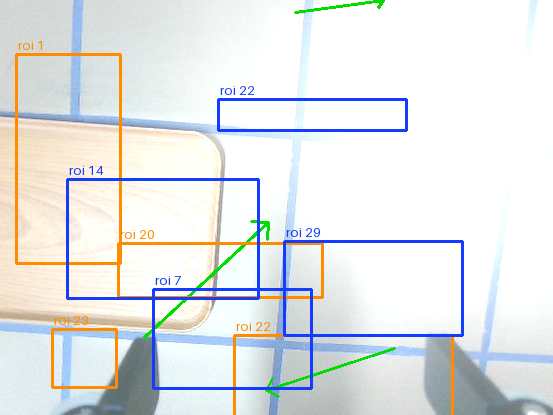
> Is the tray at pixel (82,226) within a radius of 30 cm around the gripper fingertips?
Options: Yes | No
No
